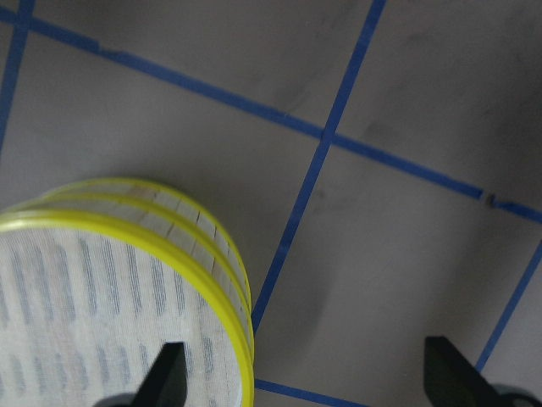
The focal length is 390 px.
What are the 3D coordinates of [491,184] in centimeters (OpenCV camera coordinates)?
(19.5, -1.5, 35.4)

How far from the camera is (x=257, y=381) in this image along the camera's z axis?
0.379 meters

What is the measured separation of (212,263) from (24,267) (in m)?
0.115

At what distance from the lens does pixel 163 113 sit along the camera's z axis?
31.0 centimetres

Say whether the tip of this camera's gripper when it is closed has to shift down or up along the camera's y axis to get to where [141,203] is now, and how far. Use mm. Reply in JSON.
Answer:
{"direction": "up", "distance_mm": 58}

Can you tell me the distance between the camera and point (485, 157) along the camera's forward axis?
0.347m

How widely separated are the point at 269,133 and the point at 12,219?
7.47 inches

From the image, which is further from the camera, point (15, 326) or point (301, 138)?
point (301, 138)

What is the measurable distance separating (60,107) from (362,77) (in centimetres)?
23.9

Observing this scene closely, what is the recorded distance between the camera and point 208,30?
0.978 ft

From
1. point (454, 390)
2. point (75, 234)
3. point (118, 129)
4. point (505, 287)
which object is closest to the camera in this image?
point (454, 390)

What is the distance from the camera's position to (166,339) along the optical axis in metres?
0.261

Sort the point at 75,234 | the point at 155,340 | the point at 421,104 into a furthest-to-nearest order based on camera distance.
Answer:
1. the point at 421,104
2. the point at 155,340
3. the point at 75,234

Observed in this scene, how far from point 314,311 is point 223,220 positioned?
0.123 meters

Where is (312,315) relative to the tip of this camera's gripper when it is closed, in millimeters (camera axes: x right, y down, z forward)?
(24, 48, 209)

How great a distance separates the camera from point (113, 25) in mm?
291

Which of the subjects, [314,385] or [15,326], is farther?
[314,385]

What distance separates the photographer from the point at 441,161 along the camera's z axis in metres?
0.344

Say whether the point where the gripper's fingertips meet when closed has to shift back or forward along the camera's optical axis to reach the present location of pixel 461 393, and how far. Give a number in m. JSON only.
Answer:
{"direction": "back", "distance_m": 0.043}

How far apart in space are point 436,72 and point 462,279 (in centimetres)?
19.4

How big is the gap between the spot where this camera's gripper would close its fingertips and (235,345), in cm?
7.8

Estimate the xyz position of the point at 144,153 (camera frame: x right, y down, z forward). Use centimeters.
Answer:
(-10.6, -3.8, 31.5)

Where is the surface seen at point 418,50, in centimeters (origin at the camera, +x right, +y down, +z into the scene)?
(11.6, -12.2, 31.8)

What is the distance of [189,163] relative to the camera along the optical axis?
321 millimetres

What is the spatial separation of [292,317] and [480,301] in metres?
0.186

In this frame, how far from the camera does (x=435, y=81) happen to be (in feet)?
1.069

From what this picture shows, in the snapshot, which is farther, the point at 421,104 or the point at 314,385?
the point at 314,385
